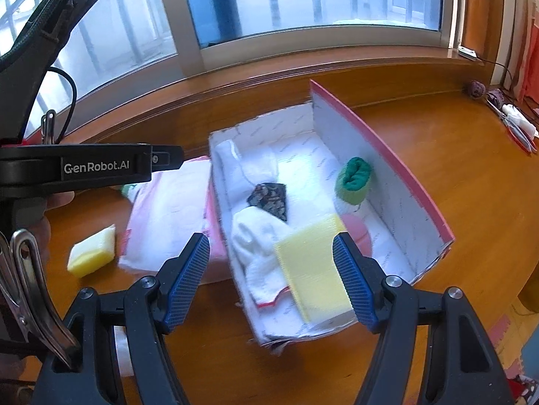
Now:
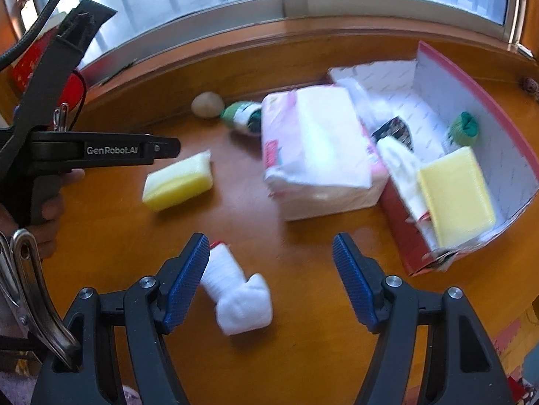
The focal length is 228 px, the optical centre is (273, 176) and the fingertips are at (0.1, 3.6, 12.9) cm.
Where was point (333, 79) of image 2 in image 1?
[211, 145]
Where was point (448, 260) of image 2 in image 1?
[278, 347]
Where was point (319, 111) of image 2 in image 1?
[173, 194]
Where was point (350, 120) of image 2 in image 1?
[198, 201]
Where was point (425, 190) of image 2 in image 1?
[283, 264]
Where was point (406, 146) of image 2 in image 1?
[274, 212]
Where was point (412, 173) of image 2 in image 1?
[270, 246]
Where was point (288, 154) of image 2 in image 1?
[134, 244]
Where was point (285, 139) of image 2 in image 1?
[136, 228]
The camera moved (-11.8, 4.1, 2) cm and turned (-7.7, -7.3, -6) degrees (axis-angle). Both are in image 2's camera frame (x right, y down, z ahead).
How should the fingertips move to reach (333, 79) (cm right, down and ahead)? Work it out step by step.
Same point in image 1: (211, 145)
Lens distortion: too large to triangulate
Estimated depth ≈ 28.2 cm
Right of the camera ≈ 8.2 cm
Down from the camera ≈ -13.2 cm
From the fingertips = (right, down, depth) - fingertips = (8.2, -13.2, 28.2) - (0.1, 3.6, 12.9) = (8.1, -16.8, 15.3) cm
Is that point where the fingertips would close? no
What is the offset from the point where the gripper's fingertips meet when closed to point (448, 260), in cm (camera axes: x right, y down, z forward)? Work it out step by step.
Same point in image 1: (278, 347)
Lens distortion: too large to triangulate
Estimated depth ≈ 12.0 cm
Right of the camera ≈ 12.7 cm
Down from the camera ≈ 6.0 cm
From the fingertips = (right, down, depth) - fingertips = (12.7, 6.0, 12.0) - (0.1, 3.6, 12.9) = (12.6, 2.4, -0.9) cm
Is that point where the fingertips would close? no
